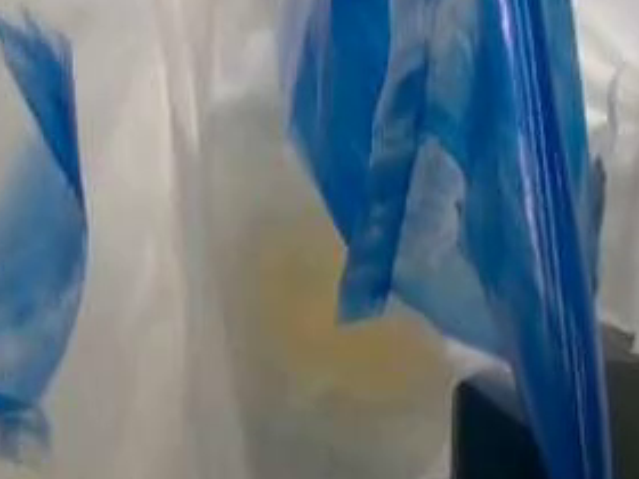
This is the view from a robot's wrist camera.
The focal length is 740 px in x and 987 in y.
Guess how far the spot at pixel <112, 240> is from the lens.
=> 21.2in
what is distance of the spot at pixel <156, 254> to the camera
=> 20.2in
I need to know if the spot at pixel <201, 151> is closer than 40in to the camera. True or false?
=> true
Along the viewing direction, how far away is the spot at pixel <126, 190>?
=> 20.6in
